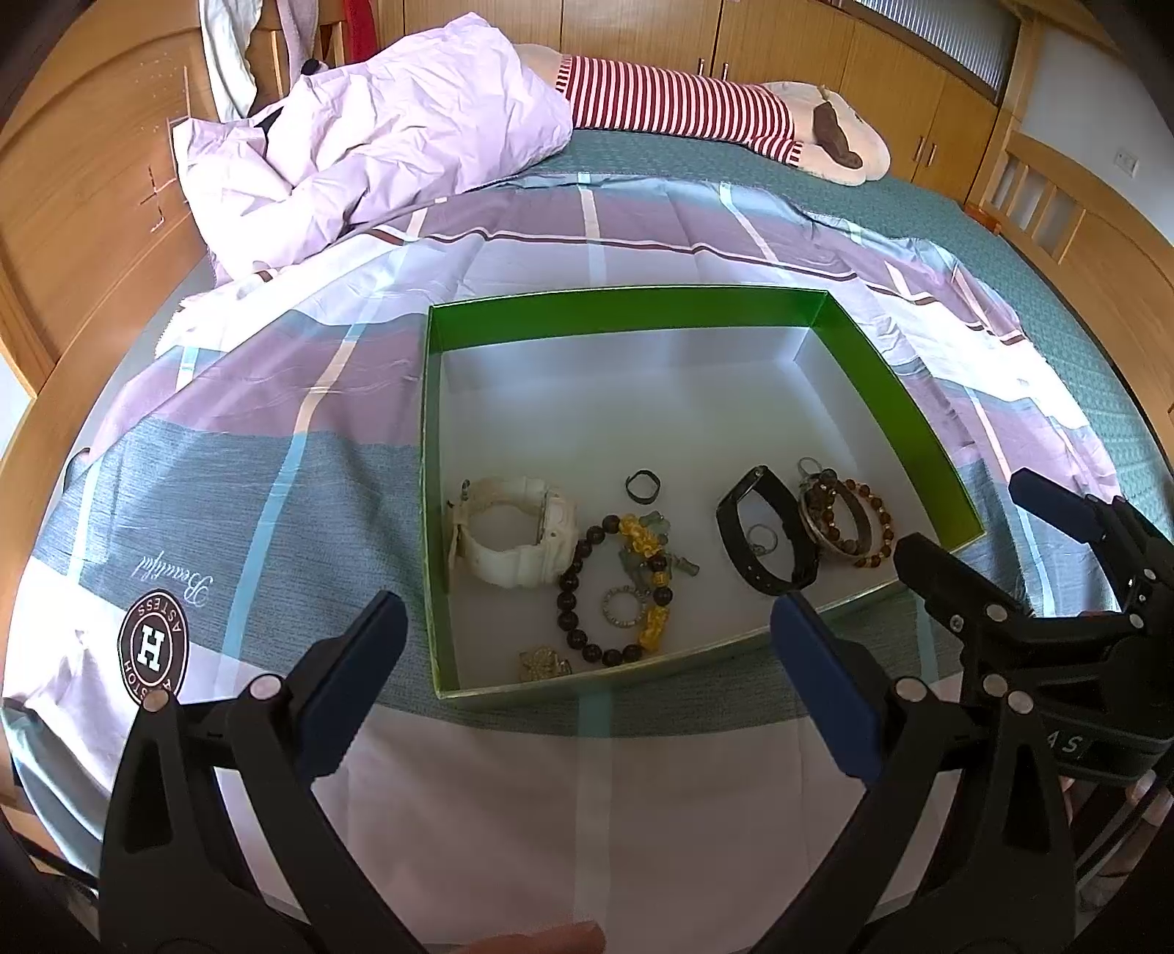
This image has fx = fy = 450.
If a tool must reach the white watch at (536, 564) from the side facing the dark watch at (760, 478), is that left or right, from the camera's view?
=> right
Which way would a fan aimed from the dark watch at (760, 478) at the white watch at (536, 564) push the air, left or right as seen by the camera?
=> left
